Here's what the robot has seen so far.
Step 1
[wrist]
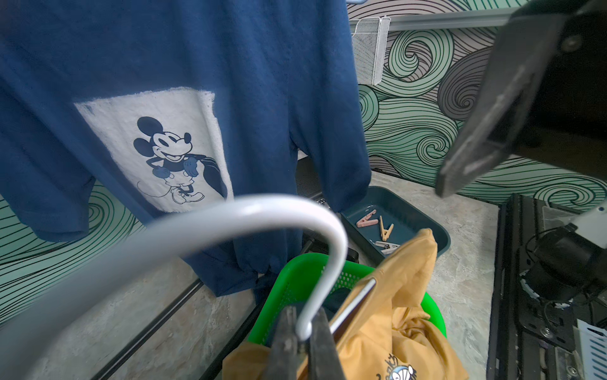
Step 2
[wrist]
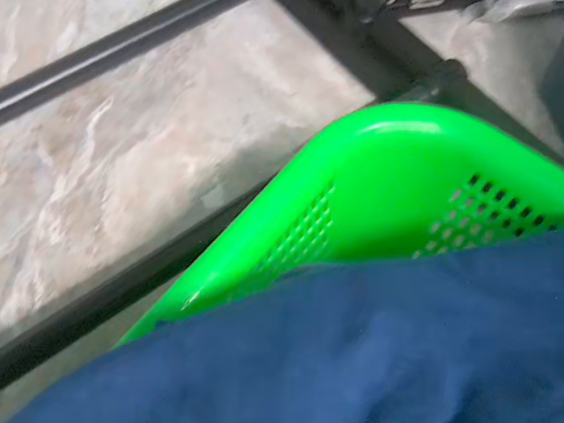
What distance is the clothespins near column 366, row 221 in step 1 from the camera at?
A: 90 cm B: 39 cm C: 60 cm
C
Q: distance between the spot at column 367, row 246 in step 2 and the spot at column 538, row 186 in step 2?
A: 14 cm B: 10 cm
B
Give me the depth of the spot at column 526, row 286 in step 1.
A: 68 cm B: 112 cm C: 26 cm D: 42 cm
D
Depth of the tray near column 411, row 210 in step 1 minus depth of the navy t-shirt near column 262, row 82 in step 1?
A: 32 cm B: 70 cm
A
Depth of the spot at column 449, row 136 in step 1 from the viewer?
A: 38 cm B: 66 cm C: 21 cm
B
